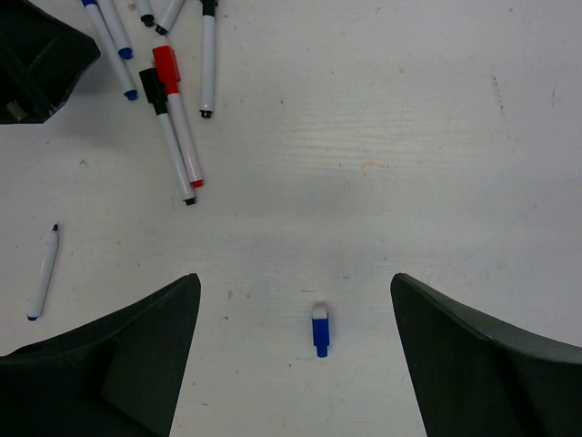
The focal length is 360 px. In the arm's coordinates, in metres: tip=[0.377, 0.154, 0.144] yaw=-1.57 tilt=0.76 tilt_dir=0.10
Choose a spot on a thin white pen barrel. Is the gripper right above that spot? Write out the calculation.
Thin white pen barrel: at (175, 99)
Spot straight below the gripper: (312, 226)
Gap right in the picture ≈ -0.102 m
Gap up in the picture ≈ 0.096 m
Picture right, in the arm's axes = (cos(yaw), sin(yaw)) = (cos(-1.57), sin(-1.57)) = (0.001, -1.000)
Picture up, in the arm's axes = (-sin(yaw), cos(yaw)) = (1.000, 0.001)
Move = gap right × picture right + gap up × picture up = -0.102 × (0.001, -1.000) + 0.096 × (1.000, 0.001) = (0.096, 0.102) m
New position = tip + move = (0.377, 0.154) + (0.096, 0.102) = (0.473, 0.256) m
Distance to move = √(0.096² + 0.102²) = 0.140 m
Lined up (within 0.02 m)? 0.140 ≥ 0.02, so no
